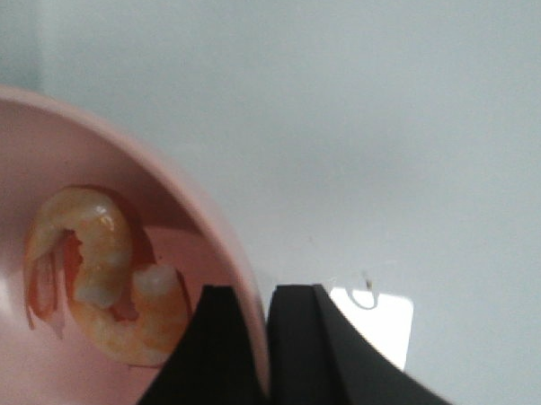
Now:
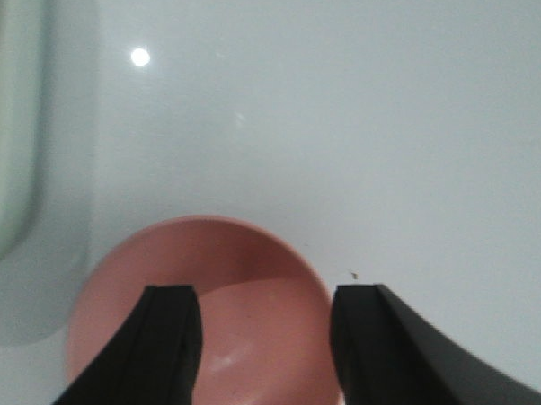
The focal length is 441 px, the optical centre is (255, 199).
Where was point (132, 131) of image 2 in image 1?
[81, 63]
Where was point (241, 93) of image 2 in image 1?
[232, 9]
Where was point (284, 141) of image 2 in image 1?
[290, 84]
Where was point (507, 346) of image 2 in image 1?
out of view
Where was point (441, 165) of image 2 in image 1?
[513, 128]
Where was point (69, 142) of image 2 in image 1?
[0, 76]
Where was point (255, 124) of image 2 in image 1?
[250, 57]
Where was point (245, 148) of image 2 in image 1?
[235, 93]
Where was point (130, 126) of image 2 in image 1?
[79, 55]
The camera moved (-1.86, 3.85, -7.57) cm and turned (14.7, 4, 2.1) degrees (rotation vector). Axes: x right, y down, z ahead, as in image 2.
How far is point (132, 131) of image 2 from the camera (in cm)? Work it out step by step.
Same point in image 1: (81, 63)
Lens distortion: small
With the camera's turn undone = (81, 63) rotated by (-14.7, -4, -2.1) degrees = (50, 185)
Parallax in x = 50 − 132 = -82 px
Pixels from centre = 50 − 255 = -205 px
Depth = (focal length × move right − pixels from centre × move ahead) / parallax = (441 × (-1.86) − (-205) × (-7.57)) / (-82) = (-820.26 − 1551.85) / (-82) = -2372.11 / (-82) = 28.9 cm
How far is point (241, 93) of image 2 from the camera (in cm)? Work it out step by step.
Same point in image 1: (232, 9)
Lens distortion: small
With the camera's turn undone = (232, 9) rotated by (-14.7, -4, -2.1) degrees = (199, 133)
Parallax in x = 199 − 241 = -42 px
Pixels from centre = 199 − 255 = -56 px
Depth = (focal length × move right − pixels from centre × move ahead) / parallax = (441 × (-1.86) − (-56) × (-7.57)) / (-42) = (-820.26 − 423.92) / (-42) = -1244.18 / (-42) = 29.6 cm
